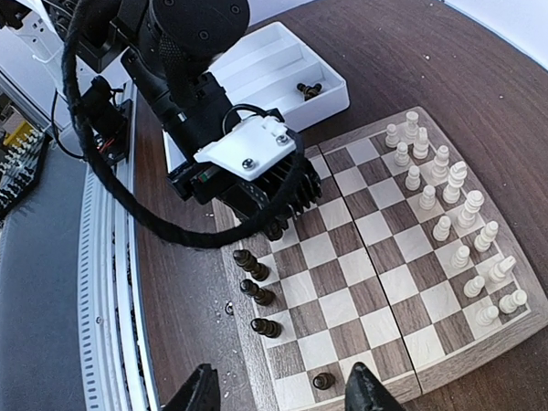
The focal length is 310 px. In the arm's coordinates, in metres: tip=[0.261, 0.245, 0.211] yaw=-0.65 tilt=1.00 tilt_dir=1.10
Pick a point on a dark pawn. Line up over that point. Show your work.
Dark pawn: at (266, 328)
Going straight down, the gripper lands at: (337, 380)
Offset right in the picture ~ -0.054 m
Offset up in the picture ~ 0.047 m
Picture right, in the arm's axes = (cos(yaw), sin(yaw)) = (cos(-0.65), sin(-0.65)) = (0.796, -0.605)
Picture up, in the arm's axes = (-sin(yaw), cos(yaw)) = (0.605, 0.796)
Move = offset right * picture right + offset up * picture up = -0.054 * (0.796, -0.605) + 0.047 * (0.605, 0.796) = (-0.015, 0.070) m
Goal = tip + move = (0.261, 0.245) + (-0.015, 0.070) = (0.246, 0.315) m
Distance to move = sqrt((-0.015)**2 + 0.070**2) = 0.072 m
Lined up already (within 0.02 m)? 0.072 >= 0.02, so no
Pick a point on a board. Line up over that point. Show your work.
Board: at (367, 288)
Going straight down, the gripper lands at: (337, 380)
Offset right in the picture ~ 0.033 m
Offset up in the picture ~ 0.080 m
Picture right, in the arm's axes = (cos(yaw), sin(yaw)) = (cos(-0.65), sin(-0.65)) = (0.796, -0.605)
Picture up, in the arm's axes = (-sin(yaw), cos(yaw)) = (0.605, 0.796)
Move = offset right * picture right + offset up * picture up = 0.033 * (0.796, -0.605) + 0.080 * (0.605, 0.796) = (0.075, 0.044) m
Goal = tip + move = (0.261, 0.245) + (0.075, 0.044) = (0.336, 0.289) m
Distance to move = sqrt(0.075**2 + 0.044**2) = 0.087 m
Lined up already (within 0.02 m)? 0.087 >= 0.02, so no
